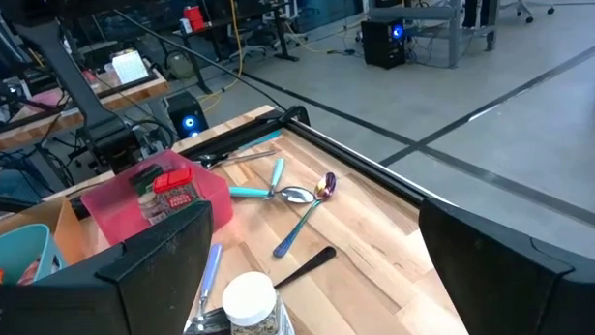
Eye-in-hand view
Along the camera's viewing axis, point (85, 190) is 73.8 centimetres out.
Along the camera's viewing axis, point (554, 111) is 212.9 centimetres out.
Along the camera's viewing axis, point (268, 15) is 514.7 centimetres out.
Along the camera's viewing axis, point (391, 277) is 37.3 centimetres out.
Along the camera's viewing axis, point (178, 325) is 8.3 centimetres out.
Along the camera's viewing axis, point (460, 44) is 321.1 centimetres out.
